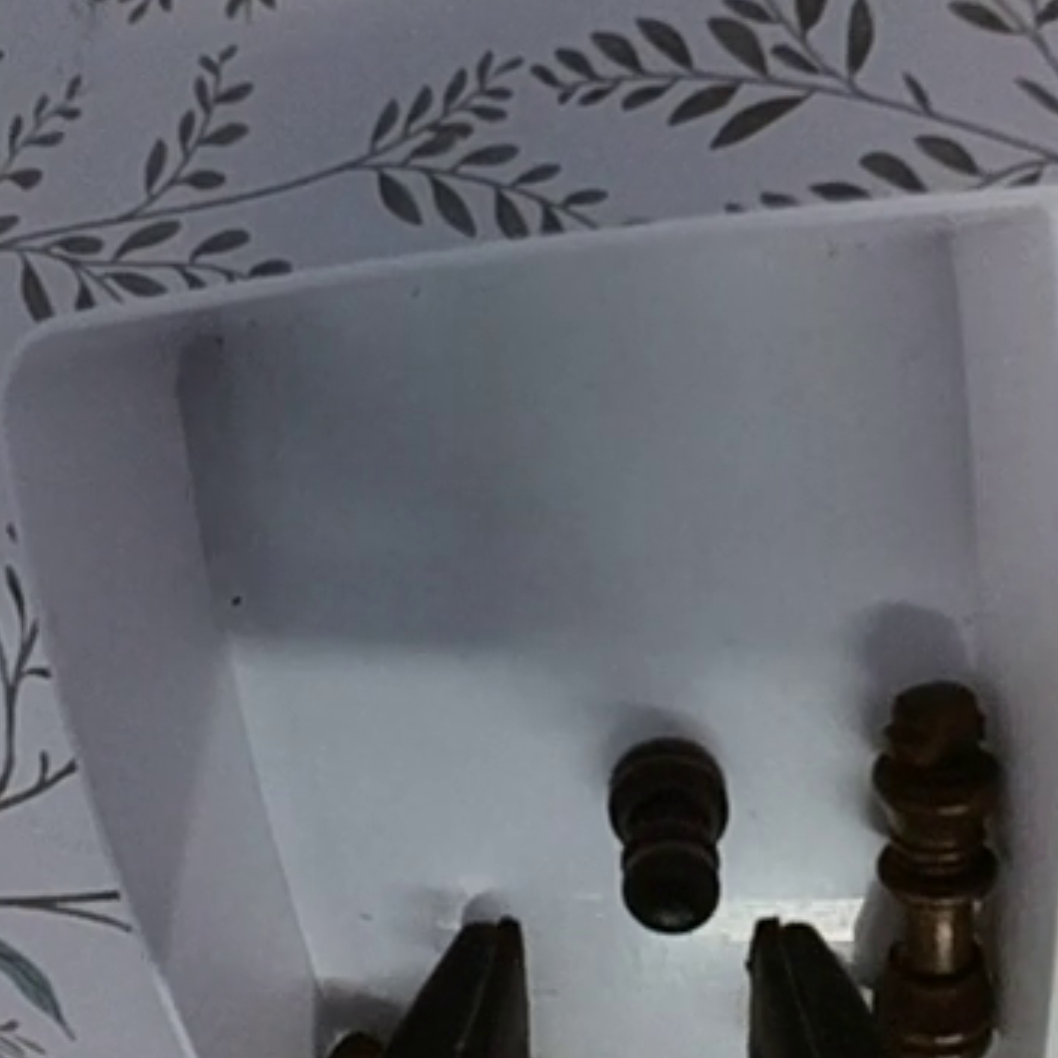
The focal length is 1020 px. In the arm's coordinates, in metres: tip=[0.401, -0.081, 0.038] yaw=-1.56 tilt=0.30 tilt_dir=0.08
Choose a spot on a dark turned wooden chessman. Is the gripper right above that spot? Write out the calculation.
Dark turned wooden chessman: at (933, 777)
Where the gripper would land: (641, 908)
Gap right in the picture: about 0.034 m
Gap up in the picture: about 0.010 m
Picture right, in the arm's axes = (cos(yaw), sin(yaw)) = (cos(-1.56), sin(-1.56)) = (0.011, -1.000)
Picture up, in the arm's axes = (-sin(yaw), cos(yaw)) = (1.000, 0.011)
Move = gap right * picture right + gap up * picture up = 0.034 * (0.011, -1.000) + 0.010 * (1.000, 0.011) = (0.010, -0.034) m
Goal = tip + move = (0.401, -0.081) + (0.010, -0.034) = (0.411, -0.115) m
Length of the move = sqrt(0.010^2 + (-0.034)^2) = 0.035 m
Lined up (within 0.02 m)? 0.035 >= 0.02, so no
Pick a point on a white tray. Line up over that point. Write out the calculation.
White tray: at (394, 537)
Where the gripper would land: (641, 908)
Gap right in the picture: about -0.032 m
Gap up in the picture: about 0.035 m
Picture right, in the arm's axes = (cos(yaw), sin(yaw)) = (cos(-1.56), sin(-1.56)) = (0.011, -1.000)
Picture up, in the arm's axes = (-sin(yaw), cos(yaw)) = (1.000, 0.011)
Move = gap right * picture right + gap up * picture up = -0.032 * (0.011, -1.000) + 0.035 * (1.000, 0.011) = (0.035, 0.032) m
Goal = tip + move = (0.401, -0.081) + (0.035, 0.032) = (0.436, -0.049) m
Length of the move = sqrt(0.035^2 + 0.032^2) = 0.047 m
Lined up before the move (within 0.02 m)? 0.047 >= 0.02, so no
